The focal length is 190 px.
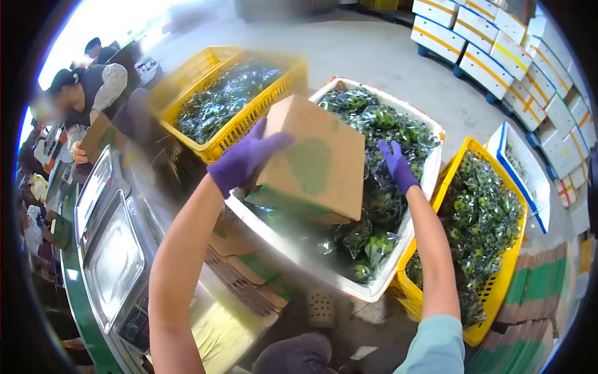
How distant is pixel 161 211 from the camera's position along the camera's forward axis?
44.8cm

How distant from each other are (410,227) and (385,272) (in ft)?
0.377

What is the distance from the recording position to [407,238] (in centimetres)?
37.3

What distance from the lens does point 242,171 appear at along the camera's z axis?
26.2cm

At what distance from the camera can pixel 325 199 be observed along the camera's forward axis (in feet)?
1.015

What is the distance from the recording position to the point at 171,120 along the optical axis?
0.641 meters

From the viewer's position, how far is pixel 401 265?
0.353 m

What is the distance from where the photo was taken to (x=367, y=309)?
57.6 centimetres

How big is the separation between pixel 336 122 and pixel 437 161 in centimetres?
32.6

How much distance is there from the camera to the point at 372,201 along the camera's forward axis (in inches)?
16.36

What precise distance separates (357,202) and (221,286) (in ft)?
1.149

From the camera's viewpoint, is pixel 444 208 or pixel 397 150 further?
pixel 444 208

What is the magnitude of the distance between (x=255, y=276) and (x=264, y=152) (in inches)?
13.00

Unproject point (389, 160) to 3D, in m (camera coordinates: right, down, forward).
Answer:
(0.186, -0.072, 0.424)

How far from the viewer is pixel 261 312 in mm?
373

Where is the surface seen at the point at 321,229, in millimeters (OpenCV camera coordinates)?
(24, 85, 425)

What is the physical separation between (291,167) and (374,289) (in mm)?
286

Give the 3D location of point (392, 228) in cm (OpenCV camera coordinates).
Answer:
(21.1, 9.5, 45.8)

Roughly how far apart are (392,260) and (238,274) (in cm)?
35.9
